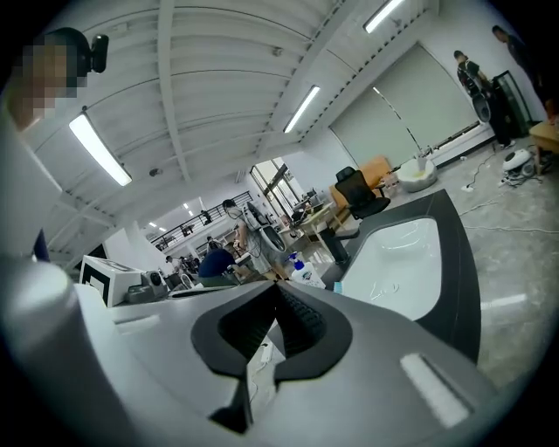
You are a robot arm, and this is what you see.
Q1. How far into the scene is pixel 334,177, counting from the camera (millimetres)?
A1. 4257 millimetres.

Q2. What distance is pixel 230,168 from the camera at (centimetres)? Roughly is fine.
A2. 315 centimetres.

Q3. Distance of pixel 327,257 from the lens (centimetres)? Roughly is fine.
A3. 235 centimetres.

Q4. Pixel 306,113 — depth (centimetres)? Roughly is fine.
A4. 292 centimetres.

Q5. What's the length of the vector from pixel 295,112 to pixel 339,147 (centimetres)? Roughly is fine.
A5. 209 centimetres.

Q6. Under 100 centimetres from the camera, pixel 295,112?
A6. No.

